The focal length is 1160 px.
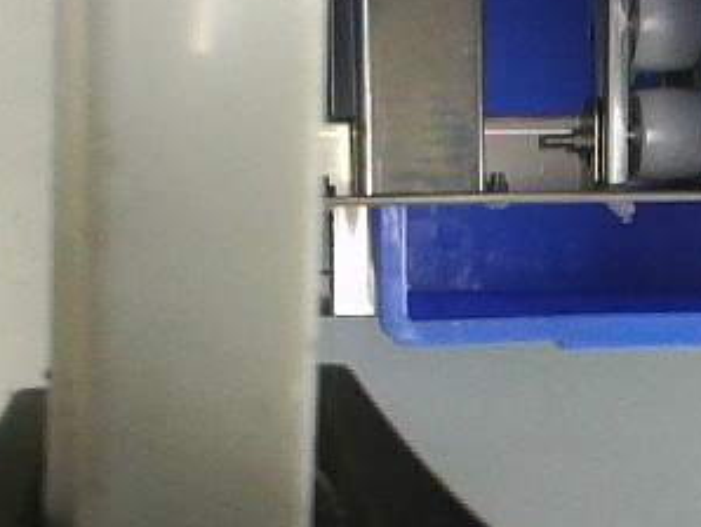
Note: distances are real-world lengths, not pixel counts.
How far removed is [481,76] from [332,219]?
5.6 cm

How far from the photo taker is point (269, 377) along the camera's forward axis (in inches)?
3.26

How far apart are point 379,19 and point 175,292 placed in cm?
23.8

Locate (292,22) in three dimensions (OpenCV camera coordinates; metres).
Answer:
(-0.004, -0.016, 0.080)

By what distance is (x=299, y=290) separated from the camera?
82 millimetres

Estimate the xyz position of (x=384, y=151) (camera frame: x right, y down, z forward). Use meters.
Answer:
(0.009, -0.030, 0.313)

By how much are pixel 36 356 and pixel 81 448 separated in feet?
0.754

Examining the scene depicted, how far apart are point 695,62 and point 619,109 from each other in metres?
0.027

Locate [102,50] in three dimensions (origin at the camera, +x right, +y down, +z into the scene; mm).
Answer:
(-16, -14, 78)

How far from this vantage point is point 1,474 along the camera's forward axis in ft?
0.322

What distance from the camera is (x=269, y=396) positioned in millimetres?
83

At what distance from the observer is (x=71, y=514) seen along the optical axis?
0.083m

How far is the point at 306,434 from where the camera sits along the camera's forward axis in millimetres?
84

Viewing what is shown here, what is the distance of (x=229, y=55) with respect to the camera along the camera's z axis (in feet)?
0.260

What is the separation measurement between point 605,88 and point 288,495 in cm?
28.0

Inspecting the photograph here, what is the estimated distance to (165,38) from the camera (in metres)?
0.079

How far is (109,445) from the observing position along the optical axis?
82mm
